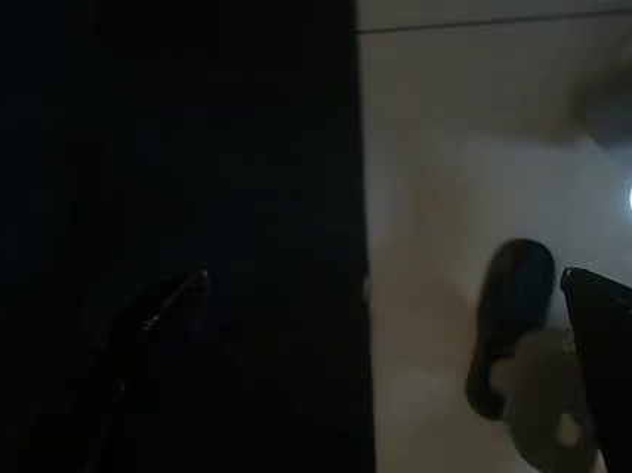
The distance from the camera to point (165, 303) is 94 mm.
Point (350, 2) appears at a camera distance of 601 mm.
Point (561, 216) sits 584 mm from the camera.
